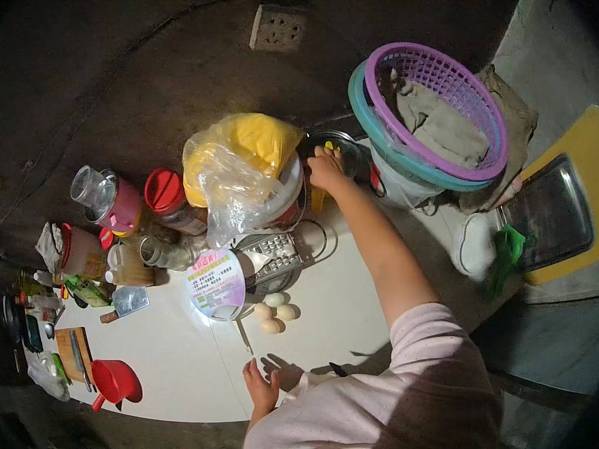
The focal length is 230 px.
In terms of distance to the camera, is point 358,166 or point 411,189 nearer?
point 411,189

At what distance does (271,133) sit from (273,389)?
1.845ft

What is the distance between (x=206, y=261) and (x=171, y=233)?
0.480 ft

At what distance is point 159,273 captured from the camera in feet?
2.040

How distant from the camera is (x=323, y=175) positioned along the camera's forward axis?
0.465m

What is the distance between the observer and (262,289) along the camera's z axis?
0.572 meters

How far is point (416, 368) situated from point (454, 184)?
0.277 metres

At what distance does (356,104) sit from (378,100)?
5.1 centimetres

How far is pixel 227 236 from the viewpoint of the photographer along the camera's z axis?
0.396 metres

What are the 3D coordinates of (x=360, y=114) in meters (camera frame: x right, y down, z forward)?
(0.104, -0.184, 0.345)

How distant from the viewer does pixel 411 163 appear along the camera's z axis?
31.0 centimetres

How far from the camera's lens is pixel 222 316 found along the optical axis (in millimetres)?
566

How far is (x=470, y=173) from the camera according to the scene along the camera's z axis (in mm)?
283

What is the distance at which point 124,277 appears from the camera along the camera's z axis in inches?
21.56

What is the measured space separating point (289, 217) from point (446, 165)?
0.416m

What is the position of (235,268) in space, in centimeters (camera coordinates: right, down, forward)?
(-15.8, 11.2, 55.0)

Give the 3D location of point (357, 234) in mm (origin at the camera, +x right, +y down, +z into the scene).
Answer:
(96, 17, 374)

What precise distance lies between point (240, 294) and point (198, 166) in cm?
32.5

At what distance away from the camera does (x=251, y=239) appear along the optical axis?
59.8cm
